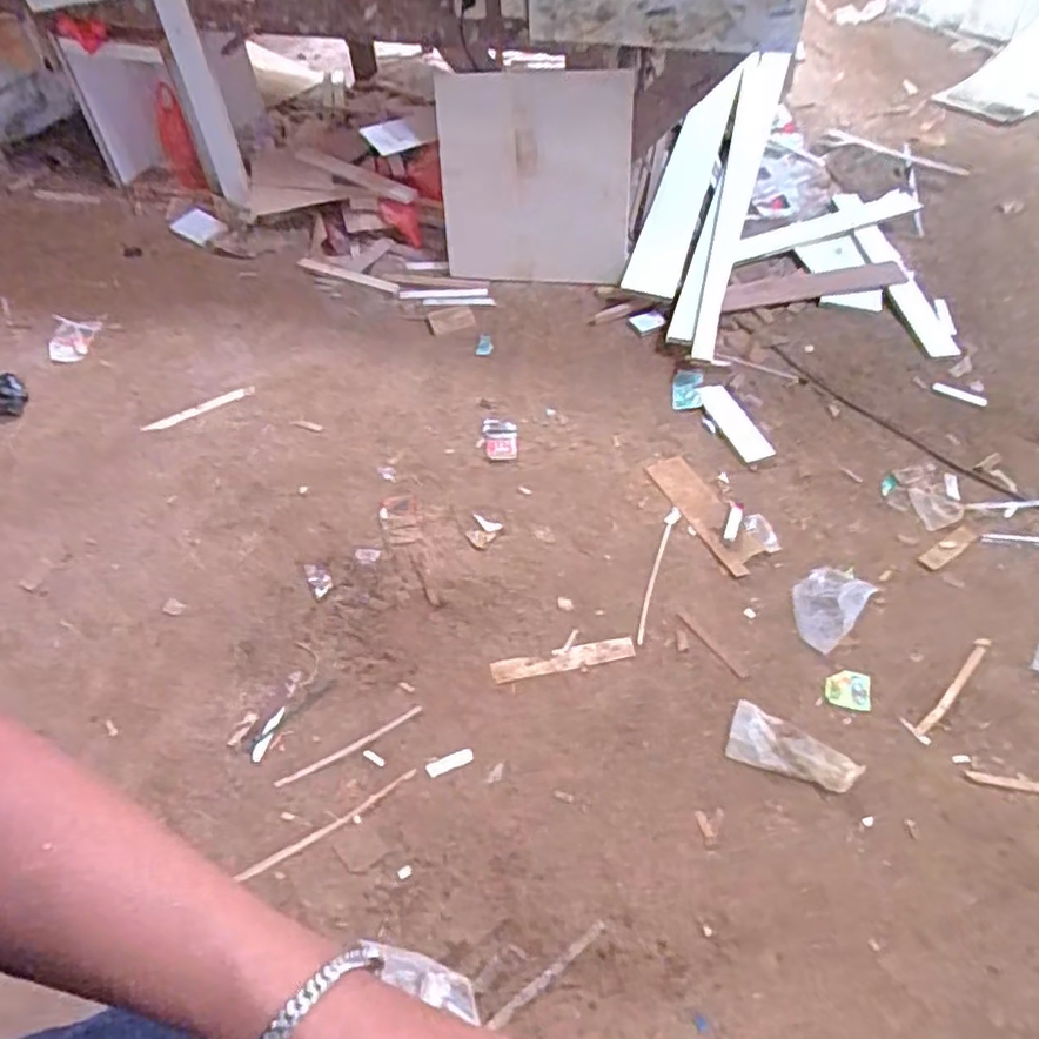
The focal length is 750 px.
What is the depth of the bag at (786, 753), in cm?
133.8
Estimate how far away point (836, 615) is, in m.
1.52
